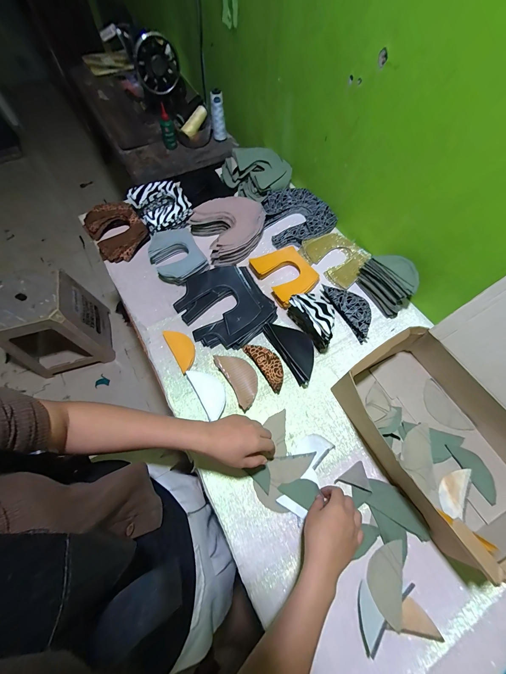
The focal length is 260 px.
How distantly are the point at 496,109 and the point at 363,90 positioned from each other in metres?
0.224

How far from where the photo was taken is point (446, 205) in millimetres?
523

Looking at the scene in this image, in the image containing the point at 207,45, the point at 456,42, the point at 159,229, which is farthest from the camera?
the point at 207,45

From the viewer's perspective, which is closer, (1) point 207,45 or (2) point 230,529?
(2) point 230,529

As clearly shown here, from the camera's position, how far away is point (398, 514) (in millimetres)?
432

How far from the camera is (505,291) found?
1.350 feet

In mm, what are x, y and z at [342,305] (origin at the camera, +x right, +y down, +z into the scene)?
(206, -73, 602)

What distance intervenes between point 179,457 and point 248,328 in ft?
0.974

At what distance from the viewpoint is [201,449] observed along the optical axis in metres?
0.378

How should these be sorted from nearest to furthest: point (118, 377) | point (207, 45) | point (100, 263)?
point (207, 45), point (118, 377), point (100, 263)

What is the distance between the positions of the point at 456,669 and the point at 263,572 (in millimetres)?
278

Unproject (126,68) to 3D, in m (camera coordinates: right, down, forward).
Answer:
(-0.483, -1.028, 0.996)

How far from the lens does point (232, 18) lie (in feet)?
2.318

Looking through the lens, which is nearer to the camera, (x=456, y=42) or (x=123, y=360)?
(x=456, y=42)

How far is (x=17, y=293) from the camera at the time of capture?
100.4 cm

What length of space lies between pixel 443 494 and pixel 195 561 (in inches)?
16.66

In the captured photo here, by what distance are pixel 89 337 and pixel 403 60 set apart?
4.090ft

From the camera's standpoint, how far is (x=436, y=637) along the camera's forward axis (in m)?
0.369

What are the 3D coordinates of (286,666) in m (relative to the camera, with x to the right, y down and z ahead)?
(0.035, 0.341, 0.270)

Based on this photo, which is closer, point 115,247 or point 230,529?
point 230,529

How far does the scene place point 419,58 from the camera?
42.4cm

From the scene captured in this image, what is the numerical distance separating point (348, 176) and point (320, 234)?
0.474ft

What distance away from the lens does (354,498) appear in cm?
45.8
